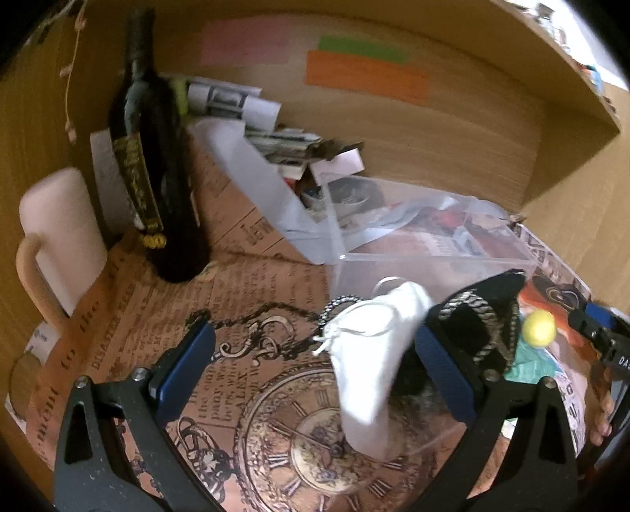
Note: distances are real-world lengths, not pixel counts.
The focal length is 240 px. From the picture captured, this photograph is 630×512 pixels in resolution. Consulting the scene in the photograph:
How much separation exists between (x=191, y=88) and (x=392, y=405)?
1.176ft

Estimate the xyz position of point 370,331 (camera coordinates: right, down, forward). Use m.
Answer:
(0.032, 0.044, 0.131)

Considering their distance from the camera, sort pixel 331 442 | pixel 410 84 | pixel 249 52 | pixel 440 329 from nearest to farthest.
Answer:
pixel 440 329
pixel 331 442
pixel 249 52
pixel 410 84

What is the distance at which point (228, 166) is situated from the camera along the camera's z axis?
24.0 centimetres

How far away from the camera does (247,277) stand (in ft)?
0.794

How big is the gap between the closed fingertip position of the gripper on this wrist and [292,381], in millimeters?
66

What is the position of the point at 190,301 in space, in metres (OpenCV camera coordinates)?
(-0.119, 0.045, 0.209)

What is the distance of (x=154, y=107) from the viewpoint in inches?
5.79

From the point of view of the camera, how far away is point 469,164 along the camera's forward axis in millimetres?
380

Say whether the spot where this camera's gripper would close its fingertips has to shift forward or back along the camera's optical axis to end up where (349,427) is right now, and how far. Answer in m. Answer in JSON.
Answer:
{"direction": "back", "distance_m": 0.023}

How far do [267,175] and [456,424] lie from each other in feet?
1.021

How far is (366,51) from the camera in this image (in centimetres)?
27.2

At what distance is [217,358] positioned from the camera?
6.48 inches

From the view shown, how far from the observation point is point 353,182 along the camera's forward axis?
0.301 m

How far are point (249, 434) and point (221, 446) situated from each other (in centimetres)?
2.1

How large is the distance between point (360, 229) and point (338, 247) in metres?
0.170

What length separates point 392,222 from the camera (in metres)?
0.349

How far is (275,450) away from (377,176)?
41.7cm

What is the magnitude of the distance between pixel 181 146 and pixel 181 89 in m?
0.081

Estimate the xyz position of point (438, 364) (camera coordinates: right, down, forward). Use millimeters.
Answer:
(51, 45, 82)

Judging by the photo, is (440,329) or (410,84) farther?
(410,84)

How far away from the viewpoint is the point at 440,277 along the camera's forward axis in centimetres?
19.4

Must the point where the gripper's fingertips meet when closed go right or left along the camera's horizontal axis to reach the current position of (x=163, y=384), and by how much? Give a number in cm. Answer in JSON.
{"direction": "left", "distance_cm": 4.9}

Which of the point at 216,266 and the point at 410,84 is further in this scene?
the point at 410,84

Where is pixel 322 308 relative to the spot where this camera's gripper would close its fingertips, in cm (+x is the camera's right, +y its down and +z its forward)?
(0.8, 1.5, 9.1)

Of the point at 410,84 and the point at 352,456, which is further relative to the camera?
the point at 410,84

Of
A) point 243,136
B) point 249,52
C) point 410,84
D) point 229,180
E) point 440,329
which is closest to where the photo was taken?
point 440,329
